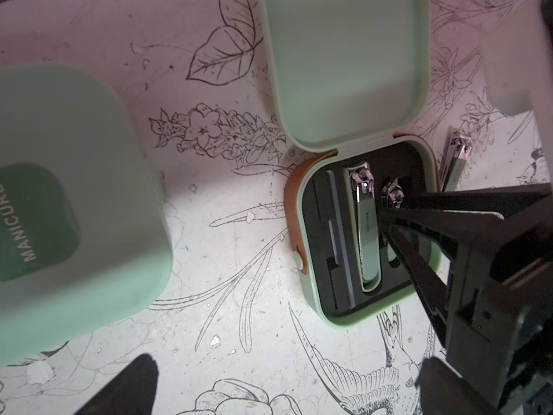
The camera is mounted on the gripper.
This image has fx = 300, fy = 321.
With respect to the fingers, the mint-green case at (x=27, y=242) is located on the left.
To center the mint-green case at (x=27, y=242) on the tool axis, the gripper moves 10.7 centimeters left and 2.1 centimeters up.
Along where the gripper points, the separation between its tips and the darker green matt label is 4.0 centimeters.
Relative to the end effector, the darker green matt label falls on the left.
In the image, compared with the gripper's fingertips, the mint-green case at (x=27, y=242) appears higher.
